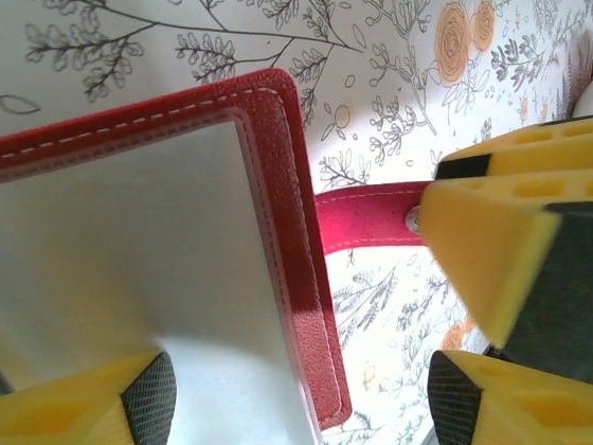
the spot at pixel (347,200) depth from viewpoint ... 0.122 metres
depth at the spot at pixel (198,308) ... 0.095 metres
measured depth of the spot at pixel (277,251) ... 0.095 metres
shallower of the spot at pixel (309,11) and the spot at pixel (162,305) ... the spot at pixel (162,305)
the spot at pixel (395,221) depth estimate ... 0.122 metres
measured distance the spot at pixel (395,221) to the spot at pixel (309,11) ... 0.075 metres
straight-line distance the spot at pixel (277,251) to the spot at pixel (219,342) ... 0.028 metres
